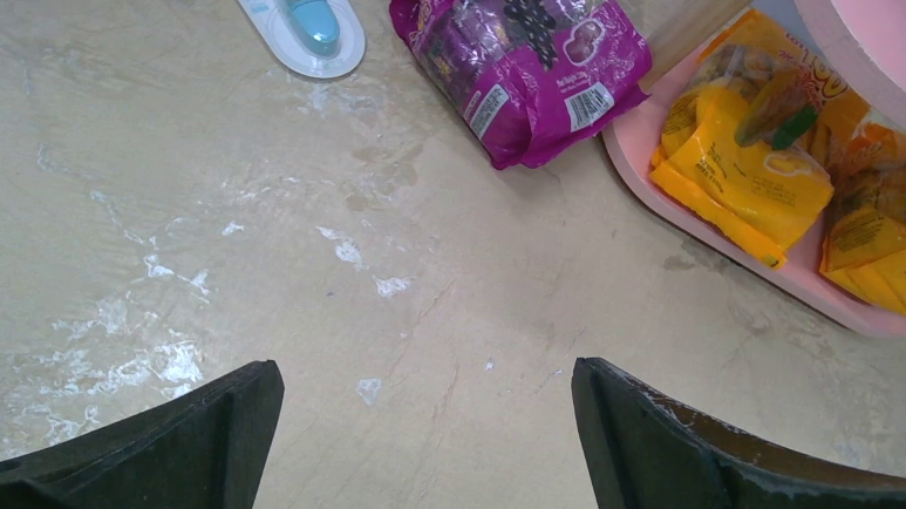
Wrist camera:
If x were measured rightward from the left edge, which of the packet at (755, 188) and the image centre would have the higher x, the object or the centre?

the object

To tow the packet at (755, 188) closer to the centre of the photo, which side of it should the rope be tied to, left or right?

left

